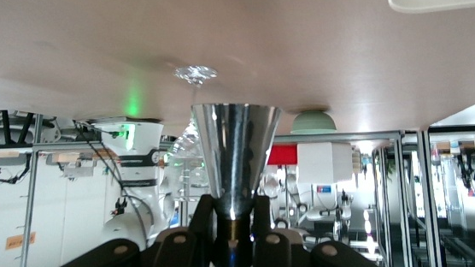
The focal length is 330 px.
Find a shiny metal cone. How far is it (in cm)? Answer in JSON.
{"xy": [236, 132], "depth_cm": 13.1}
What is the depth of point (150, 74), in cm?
54.1
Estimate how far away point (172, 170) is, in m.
0.516
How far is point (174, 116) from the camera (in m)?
1.012
